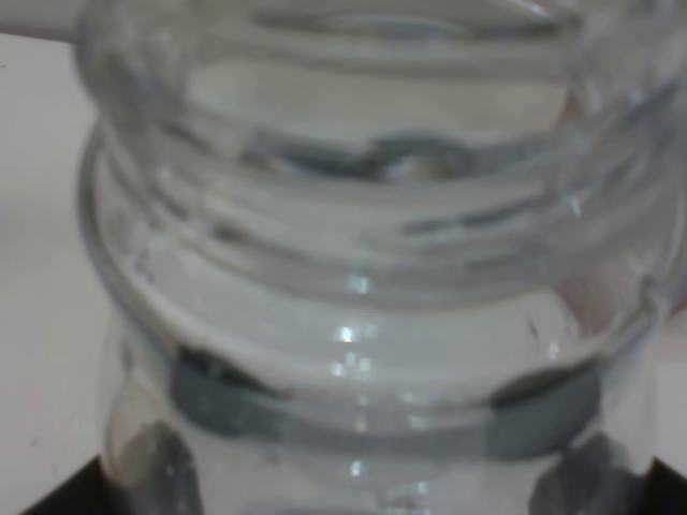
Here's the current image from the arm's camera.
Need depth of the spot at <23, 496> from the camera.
roughly 26 centimeters

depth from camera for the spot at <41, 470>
roughly 27 centimeters

